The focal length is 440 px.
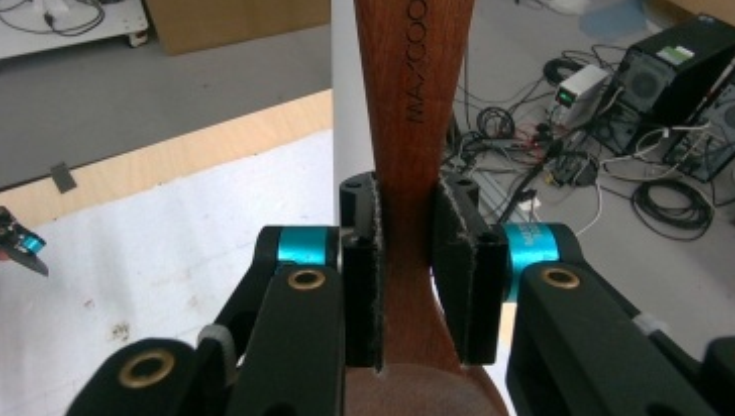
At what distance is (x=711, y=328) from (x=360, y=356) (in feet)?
4.760

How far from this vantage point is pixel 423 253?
4.31 inches

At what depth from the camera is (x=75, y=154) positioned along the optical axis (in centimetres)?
140.7

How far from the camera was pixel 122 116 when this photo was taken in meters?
1.523

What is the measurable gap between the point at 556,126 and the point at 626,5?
3.754 feet

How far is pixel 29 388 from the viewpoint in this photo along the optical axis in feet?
1.310

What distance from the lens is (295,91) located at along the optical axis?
1.640 meters

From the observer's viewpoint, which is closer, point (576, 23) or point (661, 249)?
point (661, 249)

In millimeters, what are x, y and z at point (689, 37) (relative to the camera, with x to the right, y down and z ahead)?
(1001, -531, 1356)

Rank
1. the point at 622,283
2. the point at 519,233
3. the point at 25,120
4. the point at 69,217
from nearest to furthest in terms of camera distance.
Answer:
the point at 519,233 → the point at 69,217 → the point at 622,283 → the point at 25,120

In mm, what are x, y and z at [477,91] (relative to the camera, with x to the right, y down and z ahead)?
(432, -458, 1719)

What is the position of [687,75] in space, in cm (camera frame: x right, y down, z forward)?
(94.1, -39.0, 128.8)

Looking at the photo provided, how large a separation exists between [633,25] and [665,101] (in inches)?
38.47

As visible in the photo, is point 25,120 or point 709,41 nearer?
point 709,41

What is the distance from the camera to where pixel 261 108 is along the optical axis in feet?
5.181

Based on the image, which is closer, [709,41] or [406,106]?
[406,106]

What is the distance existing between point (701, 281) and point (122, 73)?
2.078m

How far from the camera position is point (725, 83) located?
1277 mm

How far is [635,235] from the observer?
1.344 meters

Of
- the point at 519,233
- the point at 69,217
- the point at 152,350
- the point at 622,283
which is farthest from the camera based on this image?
the point at 622,283

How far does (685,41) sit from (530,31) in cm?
76.1

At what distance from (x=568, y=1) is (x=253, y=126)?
83.35 inches

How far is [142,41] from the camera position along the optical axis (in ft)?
5.804
